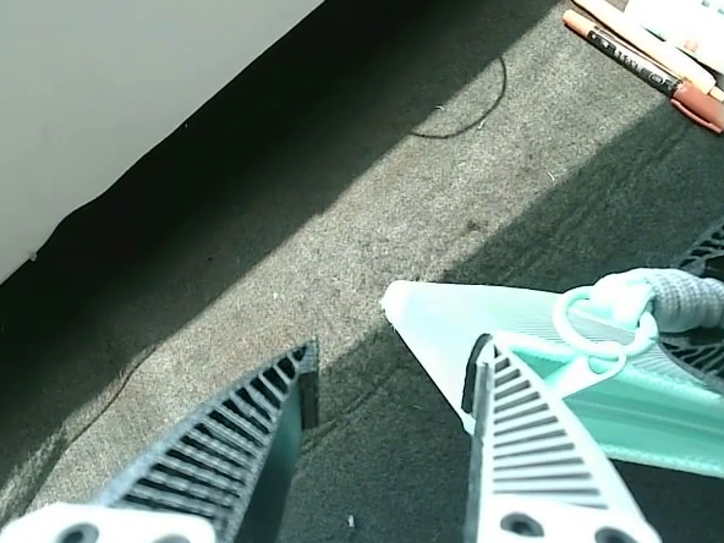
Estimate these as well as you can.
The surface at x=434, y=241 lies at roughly 37.9 centimetres from the camera.
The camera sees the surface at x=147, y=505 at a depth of 8.2 centimetres.
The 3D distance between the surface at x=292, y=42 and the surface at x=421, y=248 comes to 23.4 centimetres.
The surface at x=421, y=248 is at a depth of 38.1 centimetres.
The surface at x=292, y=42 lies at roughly 48.6 centimetres from the camera.
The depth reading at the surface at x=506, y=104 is 38.7 centimetres.
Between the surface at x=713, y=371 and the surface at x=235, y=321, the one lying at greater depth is the surface at x=235, y=321.
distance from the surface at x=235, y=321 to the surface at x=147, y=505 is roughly 35.0 centimetres
